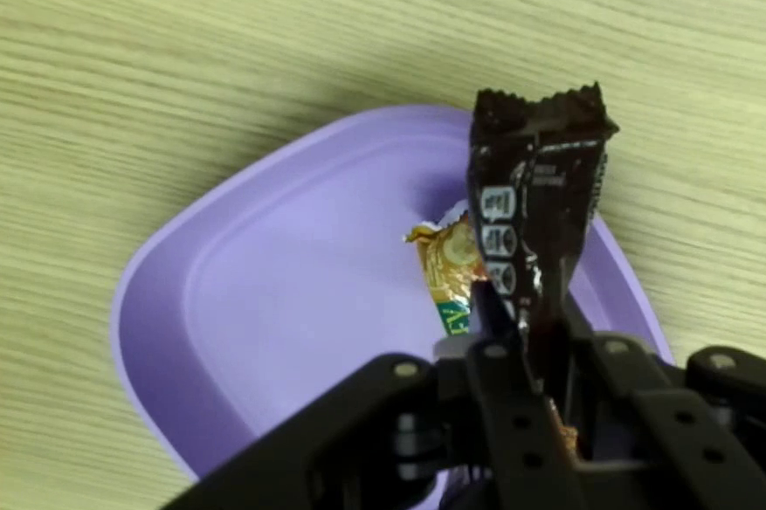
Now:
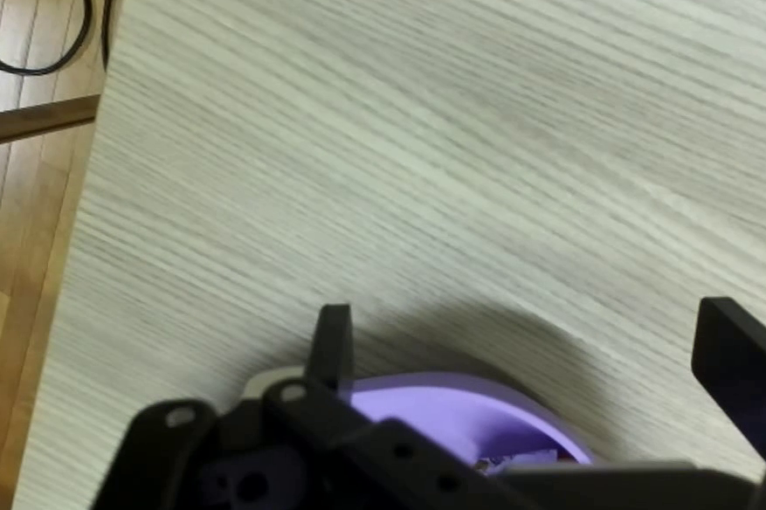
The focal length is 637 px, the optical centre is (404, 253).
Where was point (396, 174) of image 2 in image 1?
out of view
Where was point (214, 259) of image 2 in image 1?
[129, 68]
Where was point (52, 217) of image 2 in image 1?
hidden
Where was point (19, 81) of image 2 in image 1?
out of view
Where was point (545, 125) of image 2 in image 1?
out of view
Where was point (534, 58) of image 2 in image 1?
out of view
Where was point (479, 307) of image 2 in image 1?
[421, 38]
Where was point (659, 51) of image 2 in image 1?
out of view
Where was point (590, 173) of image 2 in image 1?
out of view
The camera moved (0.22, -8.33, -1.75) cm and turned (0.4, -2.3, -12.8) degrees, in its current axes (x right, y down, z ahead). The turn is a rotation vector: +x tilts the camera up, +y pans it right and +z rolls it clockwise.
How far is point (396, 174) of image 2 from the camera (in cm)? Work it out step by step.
In image 1: out of view, so can't triangulate
Estimated depth ≈ 21.3 cm
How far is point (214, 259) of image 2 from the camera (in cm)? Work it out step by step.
In image 1: (129, 68)
Lens distortion: small
Without the rotation = (129, 68) rotated by (-0.4, 2.3, 12.8) degrees = (205, 23)
Shift in y = 23 - 259 = -236 px
Pixels from centre = 23 - 253 = -230 px
Depth = (focal length × move down - pixels from centre × move ahead) / shift = (637 × (-8.33) - (-230) × (-1.75)) / (-236) = (-5306.21 - 402.5) / (-236) = -5708.71 / (-236) = 24.2 cm
